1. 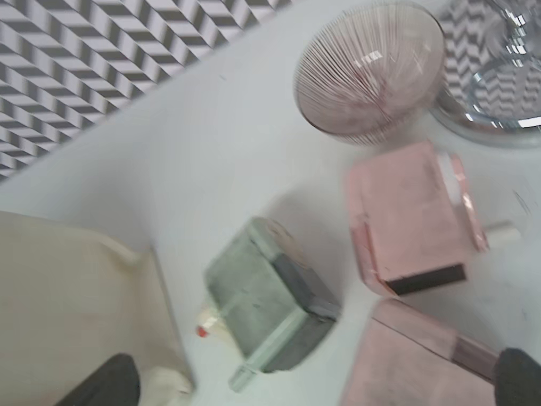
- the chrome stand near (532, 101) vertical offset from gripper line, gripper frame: up 11 millimeters
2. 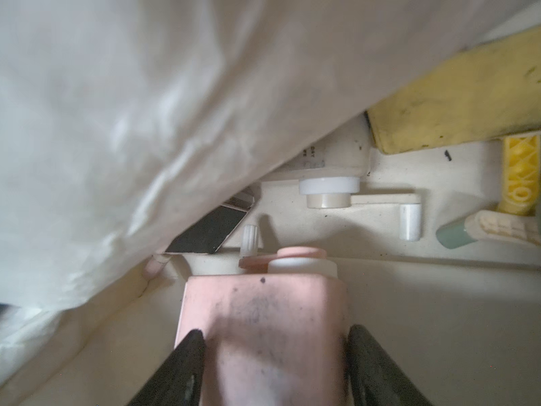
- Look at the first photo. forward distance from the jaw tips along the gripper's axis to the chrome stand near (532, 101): 178 millimeters
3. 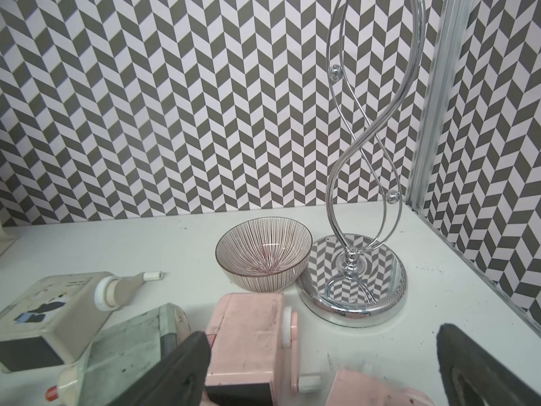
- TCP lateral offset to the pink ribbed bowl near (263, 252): left 54 millimeters
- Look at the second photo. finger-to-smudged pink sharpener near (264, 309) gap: 16 millimeters
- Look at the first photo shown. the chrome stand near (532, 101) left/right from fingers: right 177 millimeters
